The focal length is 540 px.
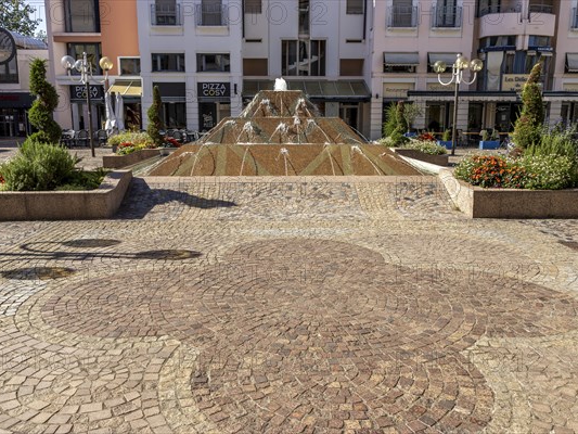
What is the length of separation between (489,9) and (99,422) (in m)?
38.8

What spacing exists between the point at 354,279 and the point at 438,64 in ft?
67.8

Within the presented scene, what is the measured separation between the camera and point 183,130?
1238 inches

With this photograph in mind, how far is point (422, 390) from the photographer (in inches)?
156

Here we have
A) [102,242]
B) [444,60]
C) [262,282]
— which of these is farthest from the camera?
[444,60]

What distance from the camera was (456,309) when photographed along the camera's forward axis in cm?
554

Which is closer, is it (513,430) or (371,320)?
(513,430)

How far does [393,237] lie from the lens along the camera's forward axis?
889 cm

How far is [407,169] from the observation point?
13.5 meters

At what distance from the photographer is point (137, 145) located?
2049 centimetres

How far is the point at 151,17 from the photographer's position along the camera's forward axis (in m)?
35.5

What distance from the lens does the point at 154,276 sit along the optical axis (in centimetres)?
660

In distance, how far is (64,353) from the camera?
14.8 feet

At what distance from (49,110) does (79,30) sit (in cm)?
2955

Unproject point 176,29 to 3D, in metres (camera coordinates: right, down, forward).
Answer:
(-7.54, -12.50, 35.70)

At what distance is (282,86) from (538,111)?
1236cm

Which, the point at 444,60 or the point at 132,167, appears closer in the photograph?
the point at 132,167

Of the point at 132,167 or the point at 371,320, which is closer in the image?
the point at 371,320

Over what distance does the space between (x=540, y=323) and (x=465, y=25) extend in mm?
34890

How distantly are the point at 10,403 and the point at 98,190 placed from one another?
704 cm

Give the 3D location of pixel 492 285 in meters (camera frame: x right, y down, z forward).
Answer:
(2.40, 0.81, 6.33)

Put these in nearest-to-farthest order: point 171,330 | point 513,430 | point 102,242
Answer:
point 513,430 < point 171,330 < point 102,242

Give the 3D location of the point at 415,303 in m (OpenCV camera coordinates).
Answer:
(1.36, 0.92, 5.73)
